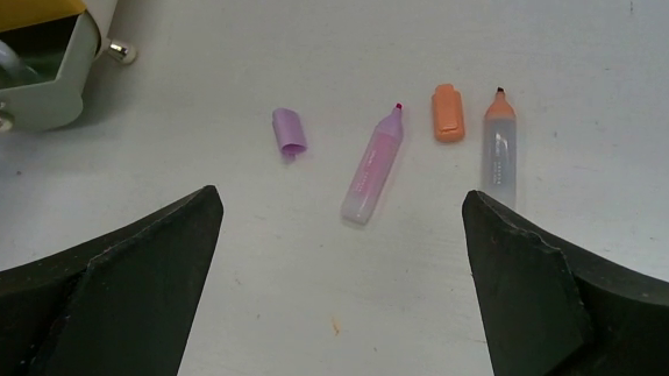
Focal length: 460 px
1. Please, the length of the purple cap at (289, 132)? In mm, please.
43
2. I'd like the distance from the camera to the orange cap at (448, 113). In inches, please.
14
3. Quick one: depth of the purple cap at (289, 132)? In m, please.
0.39
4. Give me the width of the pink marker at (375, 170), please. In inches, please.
1
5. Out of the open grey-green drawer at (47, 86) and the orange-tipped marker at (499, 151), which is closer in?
orange-tipped marker
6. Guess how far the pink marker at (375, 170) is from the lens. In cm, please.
36
